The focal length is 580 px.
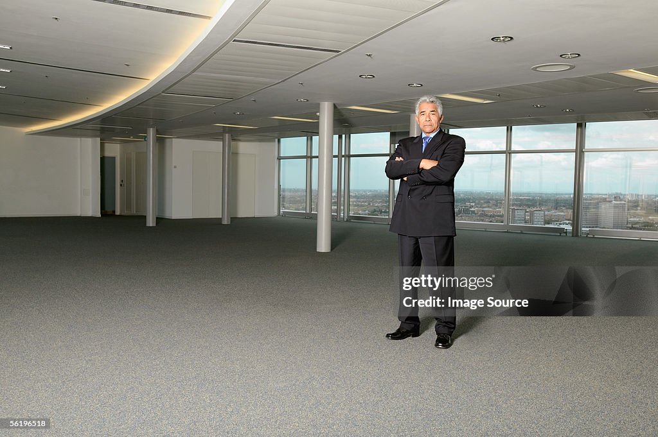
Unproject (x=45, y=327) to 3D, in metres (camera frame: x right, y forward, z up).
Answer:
(-2.49, 5.14, -0.96)

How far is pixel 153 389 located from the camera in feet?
11.8

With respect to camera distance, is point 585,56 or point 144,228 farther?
point 144,228

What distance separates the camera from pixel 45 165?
22703mm

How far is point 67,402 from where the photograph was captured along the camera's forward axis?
3.36 meters

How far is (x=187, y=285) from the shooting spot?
7.44m

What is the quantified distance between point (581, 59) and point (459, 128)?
429 inches

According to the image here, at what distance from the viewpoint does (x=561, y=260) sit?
1064 centimetres

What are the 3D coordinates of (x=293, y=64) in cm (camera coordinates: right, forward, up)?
(-51, 848, 224)

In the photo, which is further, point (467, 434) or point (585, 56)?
point (585, 56)

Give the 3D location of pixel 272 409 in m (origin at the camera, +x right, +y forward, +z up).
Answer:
(-0.32, 3.30, -1.08)

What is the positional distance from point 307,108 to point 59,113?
824 cm

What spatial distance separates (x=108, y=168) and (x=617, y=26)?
23.1 meters

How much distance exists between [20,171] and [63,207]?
2.11m

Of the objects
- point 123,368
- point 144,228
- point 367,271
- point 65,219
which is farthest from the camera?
point 65,219

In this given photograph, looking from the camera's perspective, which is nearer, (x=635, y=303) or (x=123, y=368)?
(x=123, y=368)

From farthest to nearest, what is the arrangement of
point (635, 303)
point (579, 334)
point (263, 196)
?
point (263, 196) → point (635, 303) → point (579, 334)

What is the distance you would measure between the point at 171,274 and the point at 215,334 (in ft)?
11.7

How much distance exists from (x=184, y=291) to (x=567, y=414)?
4.88 m

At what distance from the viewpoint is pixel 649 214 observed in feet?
51.1

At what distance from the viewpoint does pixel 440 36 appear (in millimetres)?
6887

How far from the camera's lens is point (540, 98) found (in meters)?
11.6

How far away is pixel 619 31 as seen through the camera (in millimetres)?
6516
